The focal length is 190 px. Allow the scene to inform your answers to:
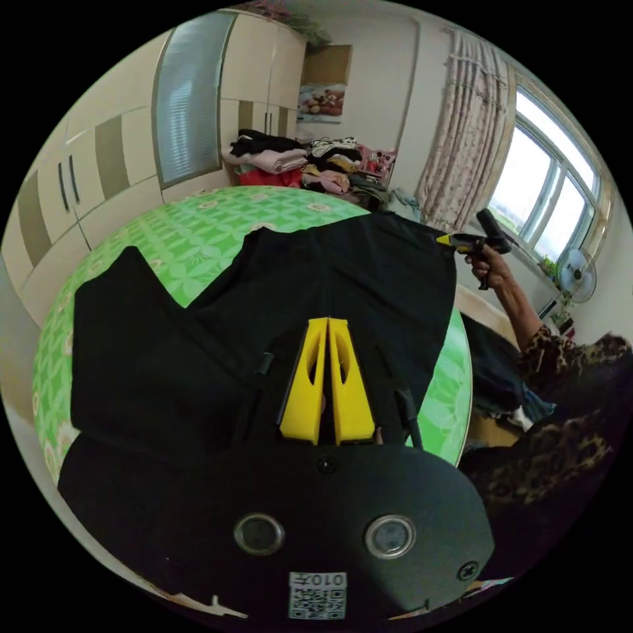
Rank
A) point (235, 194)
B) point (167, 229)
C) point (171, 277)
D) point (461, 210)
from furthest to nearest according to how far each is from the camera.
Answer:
point (461, 210) > point (235, 194) > point (167, 229) > point (171, 277)

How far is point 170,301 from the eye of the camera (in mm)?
218

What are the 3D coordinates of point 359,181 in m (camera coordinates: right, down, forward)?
(0.337, -1.146, 1.221)

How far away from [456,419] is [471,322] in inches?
20.07

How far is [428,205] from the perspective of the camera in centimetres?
118.8

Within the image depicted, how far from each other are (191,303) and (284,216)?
34.8cm

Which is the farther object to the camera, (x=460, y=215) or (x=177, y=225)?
(x=460, y=215)

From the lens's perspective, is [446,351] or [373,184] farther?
[373,184]

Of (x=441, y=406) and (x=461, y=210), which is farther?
(x=461, y=210)

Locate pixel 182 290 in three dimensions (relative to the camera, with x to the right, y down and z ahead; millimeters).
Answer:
(-219, -53, 251)

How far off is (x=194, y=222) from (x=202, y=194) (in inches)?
12.98

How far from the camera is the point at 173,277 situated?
26.5cm

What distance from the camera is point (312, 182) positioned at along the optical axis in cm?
119.6

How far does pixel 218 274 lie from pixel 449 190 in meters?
1.691

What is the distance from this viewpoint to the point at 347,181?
3.933 ft

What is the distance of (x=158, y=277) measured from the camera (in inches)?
10.30

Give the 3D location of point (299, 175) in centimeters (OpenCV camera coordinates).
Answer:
(-14.5, -112.7, 114.0)

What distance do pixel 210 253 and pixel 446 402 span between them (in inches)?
18.30

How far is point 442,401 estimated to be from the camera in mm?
195

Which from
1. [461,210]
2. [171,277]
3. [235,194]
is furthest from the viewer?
[461,210]

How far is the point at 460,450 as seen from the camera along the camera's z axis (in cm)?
15.5

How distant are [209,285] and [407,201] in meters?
1.666

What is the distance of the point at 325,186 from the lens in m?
1.194
